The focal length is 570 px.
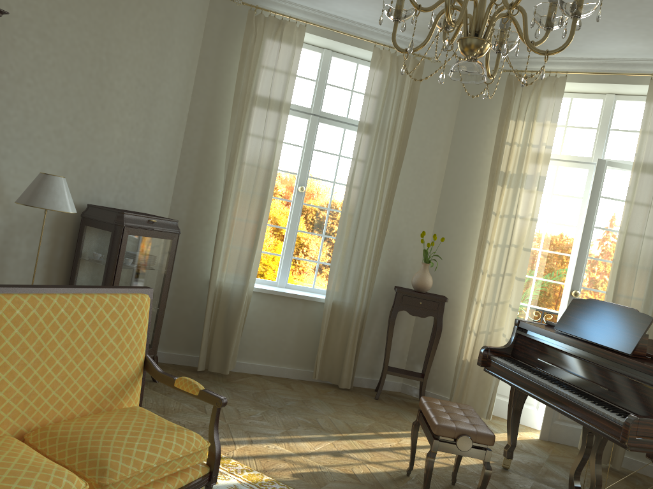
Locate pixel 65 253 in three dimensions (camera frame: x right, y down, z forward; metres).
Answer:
(-2.06, 0.07, 4.46)

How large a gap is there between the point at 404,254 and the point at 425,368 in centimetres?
119

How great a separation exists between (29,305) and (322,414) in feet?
10.1

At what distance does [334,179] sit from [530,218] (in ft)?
6.61

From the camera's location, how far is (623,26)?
4.51 metres

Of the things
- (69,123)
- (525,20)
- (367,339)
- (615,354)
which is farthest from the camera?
(367,339)

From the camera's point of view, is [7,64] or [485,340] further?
[485,340]

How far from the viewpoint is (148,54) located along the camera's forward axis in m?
4.79

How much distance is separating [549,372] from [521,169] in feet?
7.42

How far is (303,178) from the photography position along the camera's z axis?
5908 mm

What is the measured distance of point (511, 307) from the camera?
17.7 feet

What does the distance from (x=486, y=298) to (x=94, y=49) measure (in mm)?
4066

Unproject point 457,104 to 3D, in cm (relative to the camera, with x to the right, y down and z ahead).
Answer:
(138, -149, 598)

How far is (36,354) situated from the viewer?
2.26 metres

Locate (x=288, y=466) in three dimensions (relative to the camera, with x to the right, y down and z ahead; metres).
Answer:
(-0.24, 1.43, 3.65)

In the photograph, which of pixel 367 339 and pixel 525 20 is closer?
pixel 525 20

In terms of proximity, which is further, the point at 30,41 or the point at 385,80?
the point at 385,80

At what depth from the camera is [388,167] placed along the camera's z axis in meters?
5.63

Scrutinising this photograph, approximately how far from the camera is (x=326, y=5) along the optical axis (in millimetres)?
5263

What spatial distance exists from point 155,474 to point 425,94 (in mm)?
4740

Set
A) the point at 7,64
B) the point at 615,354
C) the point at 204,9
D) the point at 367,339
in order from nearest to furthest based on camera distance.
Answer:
1. the point at 615,354
2. the point at 7,64
3. the point at 204,9
4. the point at 367,339

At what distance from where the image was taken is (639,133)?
4.97 m

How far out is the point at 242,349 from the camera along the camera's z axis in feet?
18.3
